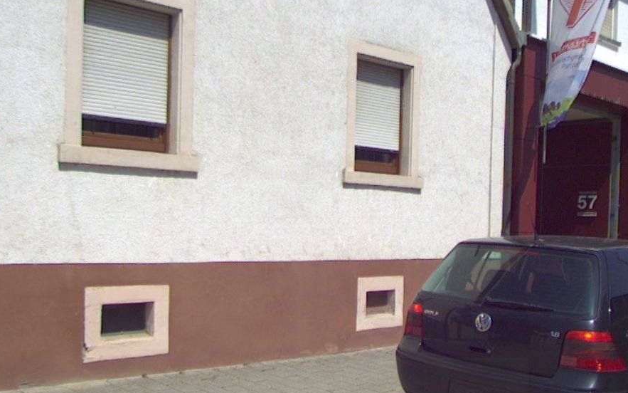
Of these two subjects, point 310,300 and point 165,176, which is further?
point 310,300

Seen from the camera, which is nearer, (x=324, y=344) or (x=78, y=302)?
(x=78, y=302)

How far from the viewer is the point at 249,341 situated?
696 centimetres

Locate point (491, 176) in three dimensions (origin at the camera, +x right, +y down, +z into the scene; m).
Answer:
(2.41, -0.26, 9.61)

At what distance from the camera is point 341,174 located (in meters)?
7.80

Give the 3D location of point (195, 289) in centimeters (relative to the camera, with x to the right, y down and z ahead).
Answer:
(-111, 84, 659)

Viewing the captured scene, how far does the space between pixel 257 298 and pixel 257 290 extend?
8cm

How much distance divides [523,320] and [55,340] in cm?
374

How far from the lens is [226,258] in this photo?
6.83m

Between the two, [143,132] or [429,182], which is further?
[429,182]

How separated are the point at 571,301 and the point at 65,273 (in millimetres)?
3923

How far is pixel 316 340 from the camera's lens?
7.55 meters

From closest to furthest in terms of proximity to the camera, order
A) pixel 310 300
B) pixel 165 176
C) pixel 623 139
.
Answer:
1. pixel 165 176
2. pixel 310 300
3. pixel 623 139

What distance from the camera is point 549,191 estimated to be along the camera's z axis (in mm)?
14022

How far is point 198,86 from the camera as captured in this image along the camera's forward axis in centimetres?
667

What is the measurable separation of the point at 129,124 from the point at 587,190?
9697 mm

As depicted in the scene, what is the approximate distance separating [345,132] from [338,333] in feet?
6.99

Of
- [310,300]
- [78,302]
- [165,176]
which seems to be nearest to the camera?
[78,302]

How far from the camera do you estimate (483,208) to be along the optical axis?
373 inches

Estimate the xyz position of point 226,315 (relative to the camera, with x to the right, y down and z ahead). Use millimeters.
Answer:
(-851, 1115, 6810)

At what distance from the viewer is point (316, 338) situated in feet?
24.7

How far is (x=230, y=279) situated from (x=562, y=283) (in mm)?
3467

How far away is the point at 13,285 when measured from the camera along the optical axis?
5537 mm
